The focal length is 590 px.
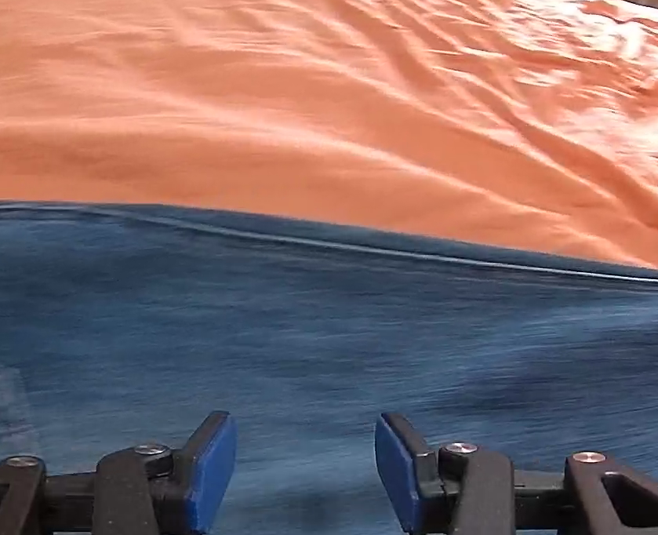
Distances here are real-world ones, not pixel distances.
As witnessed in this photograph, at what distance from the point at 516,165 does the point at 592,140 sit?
13.8 centimetres

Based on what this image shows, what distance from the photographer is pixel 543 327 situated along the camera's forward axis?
319 millimetres

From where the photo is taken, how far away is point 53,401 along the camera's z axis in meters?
0.223

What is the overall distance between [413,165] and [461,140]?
0.058 meters

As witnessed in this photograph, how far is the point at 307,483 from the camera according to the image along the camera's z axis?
0.222 metres

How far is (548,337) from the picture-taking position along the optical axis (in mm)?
315

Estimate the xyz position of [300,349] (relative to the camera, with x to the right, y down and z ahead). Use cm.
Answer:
(-1.3, 3.9, 27.5)

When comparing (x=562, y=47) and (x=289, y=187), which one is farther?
(x=562, y=47)

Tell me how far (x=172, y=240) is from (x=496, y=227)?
205mm

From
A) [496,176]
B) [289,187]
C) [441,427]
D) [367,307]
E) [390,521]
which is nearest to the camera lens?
[390,521]

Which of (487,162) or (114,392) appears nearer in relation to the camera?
(114,392)

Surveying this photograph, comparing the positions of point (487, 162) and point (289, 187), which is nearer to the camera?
point (289, 187)

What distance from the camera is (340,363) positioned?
27.6 cm

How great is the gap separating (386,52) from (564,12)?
411 mm

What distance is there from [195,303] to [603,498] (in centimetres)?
22.8

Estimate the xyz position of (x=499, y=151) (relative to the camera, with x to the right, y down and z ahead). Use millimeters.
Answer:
(129, -88, 424)

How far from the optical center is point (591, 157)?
451 millimetres

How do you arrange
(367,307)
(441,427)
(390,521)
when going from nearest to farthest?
1. (390,521)
2. (441,427)
3. (367,307)

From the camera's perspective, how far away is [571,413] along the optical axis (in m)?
0.281

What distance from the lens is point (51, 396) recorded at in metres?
0.224

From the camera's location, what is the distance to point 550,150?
1.512ft

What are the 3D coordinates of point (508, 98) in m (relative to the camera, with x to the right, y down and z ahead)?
(0.166, -0.155, 0.505)

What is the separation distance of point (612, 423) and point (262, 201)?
236 mm
